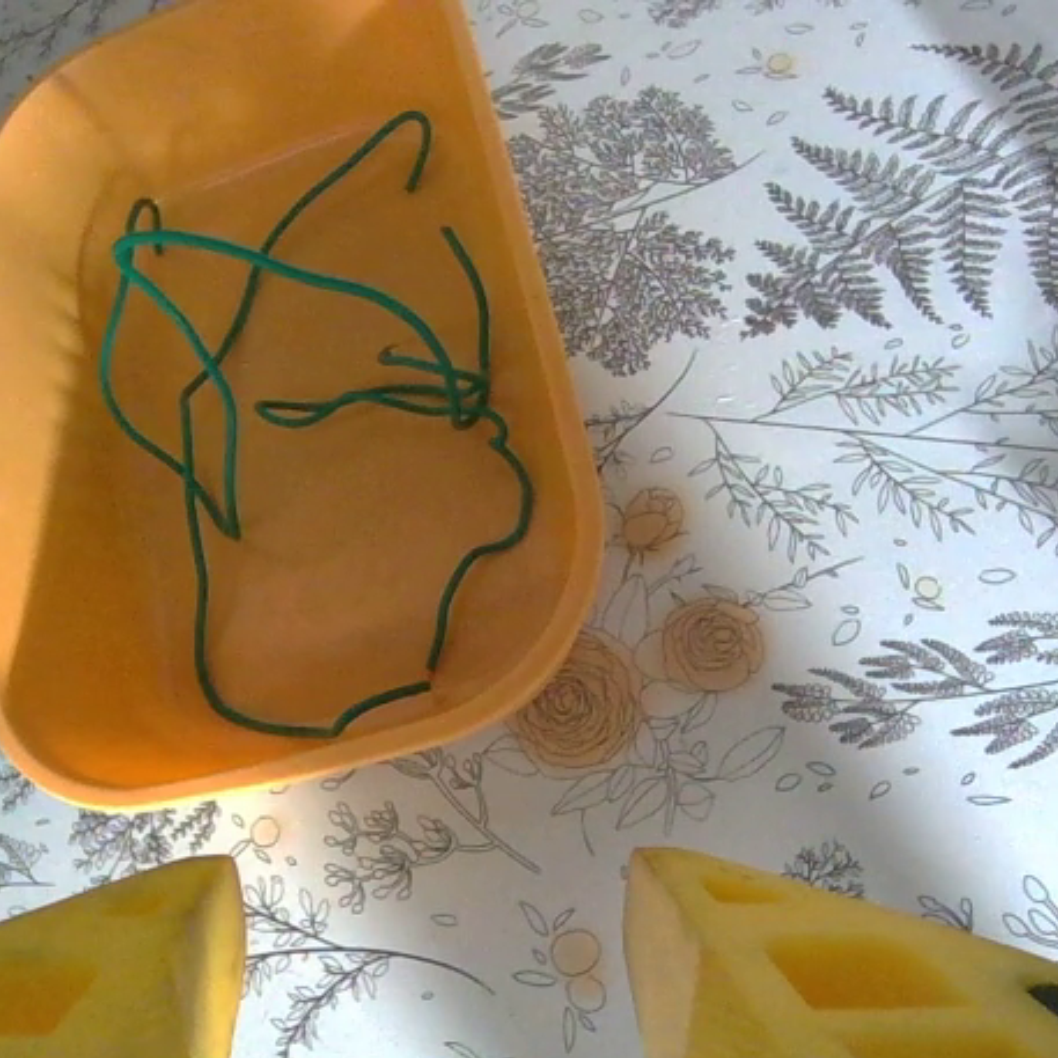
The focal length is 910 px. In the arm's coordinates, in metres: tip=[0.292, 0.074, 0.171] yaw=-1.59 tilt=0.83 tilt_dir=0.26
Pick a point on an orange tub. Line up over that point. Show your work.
Orange tub: at (214, 109)
Where the gripper would land: (608, 887)
Offset right in the picture ≈ -0.108 m
Offset up in the picture ≈ 0.255 m
Picture right, in the arm's axes = (cos(yaw), sin(yaw)) = (cos(-1.59), sin(-1.59)) = (-0.019, -1.000)
Picture up, in the arm's axes = (-sin(yaw), cos(yaw)) = (1.000, -0.019)
Move = offset right × picture right + offset up × picture up = -0.108 × (-0.019, -1.000) + 0.255 × (1.000, -0.019) = (0.257, 0.103) m
New position = tip + move = (0.292, 0.074) + (0.257, 0.103) = (0.549, 0.177) m
Length of the move = √(0.257² + 0.103²) = 0.277 m
Lined up already (within 0.02 m)? 0.277 ≥ 0.02, so no
